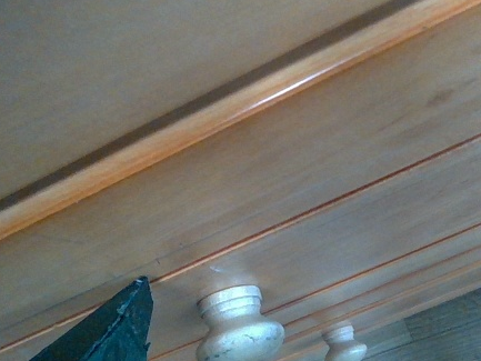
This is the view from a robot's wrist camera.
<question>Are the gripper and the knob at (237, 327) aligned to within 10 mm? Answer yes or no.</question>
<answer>no</answer>
